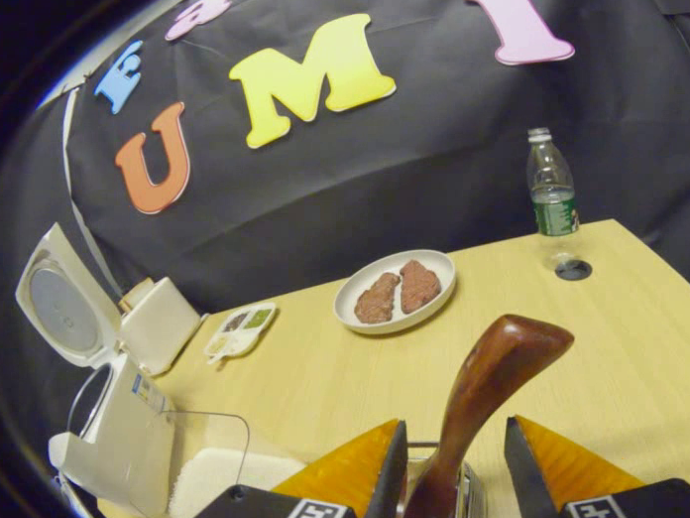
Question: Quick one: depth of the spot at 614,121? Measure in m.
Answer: 0.439 meters.

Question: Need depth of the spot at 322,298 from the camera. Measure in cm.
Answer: 62.1 centimeters.

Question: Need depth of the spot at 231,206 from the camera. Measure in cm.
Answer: 77.0 centimeters.

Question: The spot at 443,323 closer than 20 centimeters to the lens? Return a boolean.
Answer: False

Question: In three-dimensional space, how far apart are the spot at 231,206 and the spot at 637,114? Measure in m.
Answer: 0.986 meters.

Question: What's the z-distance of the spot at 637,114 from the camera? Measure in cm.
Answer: 40.5 centimeters.

